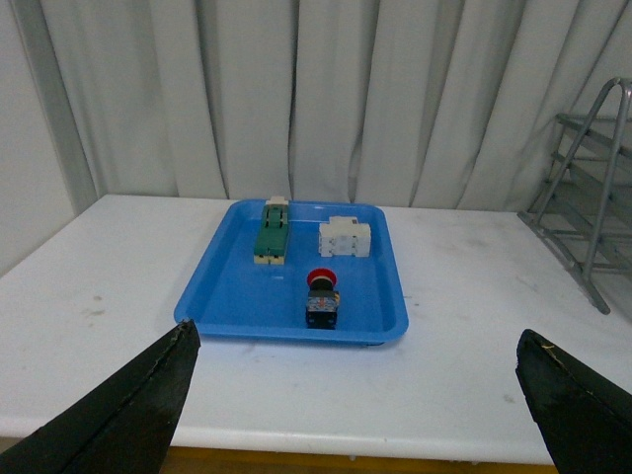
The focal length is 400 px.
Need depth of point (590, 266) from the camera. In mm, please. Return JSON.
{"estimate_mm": 544}
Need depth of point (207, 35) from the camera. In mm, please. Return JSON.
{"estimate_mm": 589}
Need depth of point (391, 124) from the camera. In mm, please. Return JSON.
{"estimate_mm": 653}
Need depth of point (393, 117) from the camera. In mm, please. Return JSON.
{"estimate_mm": 646}
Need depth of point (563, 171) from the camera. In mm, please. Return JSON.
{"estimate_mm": 613}
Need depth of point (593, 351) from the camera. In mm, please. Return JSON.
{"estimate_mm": 456}
